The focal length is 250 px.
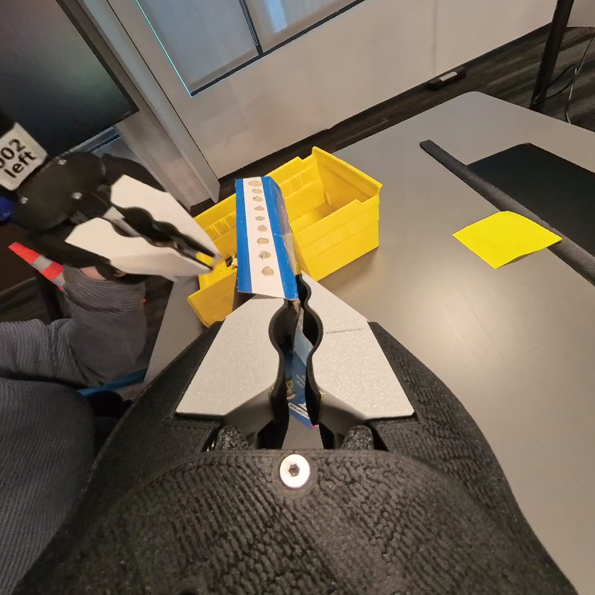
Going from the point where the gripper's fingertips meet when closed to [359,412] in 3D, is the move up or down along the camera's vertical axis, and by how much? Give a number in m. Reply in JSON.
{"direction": "down", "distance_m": 0.043}

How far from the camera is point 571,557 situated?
16.1 cm

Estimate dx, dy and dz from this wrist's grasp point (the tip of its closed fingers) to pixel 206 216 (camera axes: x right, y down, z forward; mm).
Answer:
(-165, -135, 303)

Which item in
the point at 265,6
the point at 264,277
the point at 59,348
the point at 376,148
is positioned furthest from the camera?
the point at 265,6

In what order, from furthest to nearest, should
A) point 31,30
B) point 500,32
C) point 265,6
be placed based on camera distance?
point 500,32 > point 265,6 > point 31,30

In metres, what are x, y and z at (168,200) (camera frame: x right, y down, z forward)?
(-0.092, -0.069, 0.178)

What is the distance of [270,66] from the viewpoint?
2.15 m

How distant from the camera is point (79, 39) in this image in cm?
93.0

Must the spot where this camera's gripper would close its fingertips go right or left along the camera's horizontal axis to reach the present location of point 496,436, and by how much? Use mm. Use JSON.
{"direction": "right", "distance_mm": 167}

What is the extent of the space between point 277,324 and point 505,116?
0.64 metres

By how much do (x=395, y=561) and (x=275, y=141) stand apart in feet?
9.88

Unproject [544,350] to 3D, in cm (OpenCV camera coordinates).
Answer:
(22.9, 5.0, 23.2)

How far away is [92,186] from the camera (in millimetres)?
185

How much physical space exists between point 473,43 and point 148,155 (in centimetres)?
305.2

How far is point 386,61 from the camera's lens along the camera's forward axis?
7.241 feet

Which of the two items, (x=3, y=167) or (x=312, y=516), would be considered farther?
(x=3, y=167)

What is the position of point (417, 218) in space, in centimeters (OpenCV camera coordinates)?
(18.9, -12.5, 39.3)

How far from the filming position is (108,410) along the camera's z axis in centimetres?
50.5

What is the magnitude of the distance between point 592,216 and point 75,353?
2.312 ft

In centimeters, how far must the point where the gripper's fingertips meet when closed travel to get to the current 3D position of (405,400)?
10.0

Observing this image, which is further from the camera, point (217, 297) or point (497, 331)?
point (217, 297)

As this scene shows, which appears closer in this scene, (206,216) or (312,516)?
(312,516)

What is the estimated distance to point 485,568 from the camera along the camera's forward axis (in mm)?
39

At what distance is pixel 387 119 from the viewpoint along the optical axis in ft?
7.39

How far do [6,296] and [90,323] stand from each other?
13.223ft

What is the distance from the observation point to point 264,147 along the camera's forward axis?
257.6 cm

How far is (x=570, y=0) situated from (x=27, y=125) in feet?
5.88
